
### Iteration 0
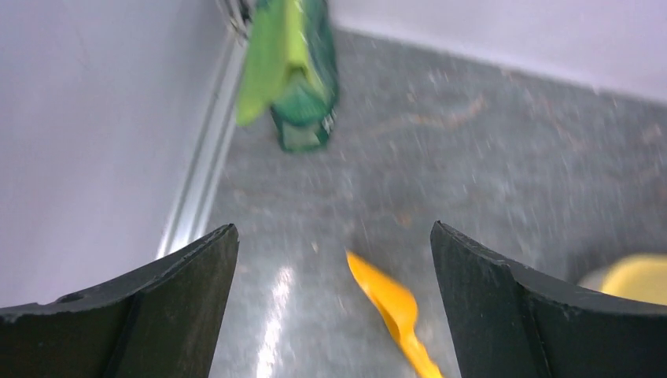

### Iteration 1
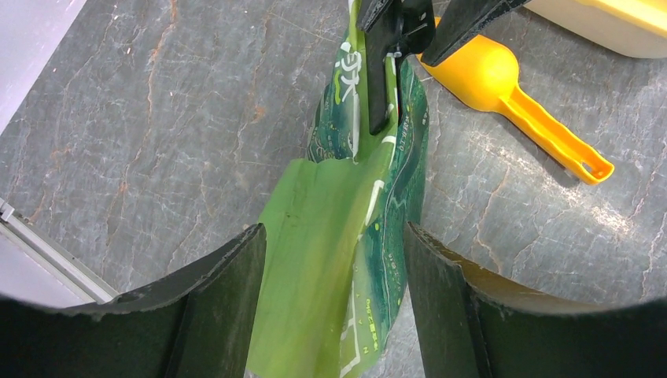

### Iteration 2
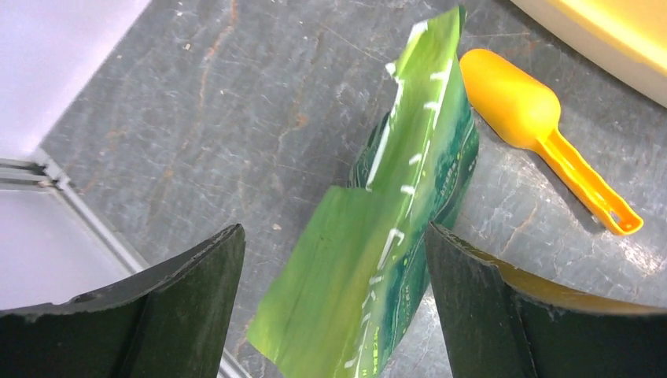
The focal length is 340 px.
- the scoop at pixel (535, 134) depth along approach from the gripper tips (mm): 166
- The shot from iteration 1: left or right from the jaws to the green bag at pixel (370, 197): right
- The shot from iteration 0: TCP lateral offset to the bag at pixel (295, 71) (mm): left by 33
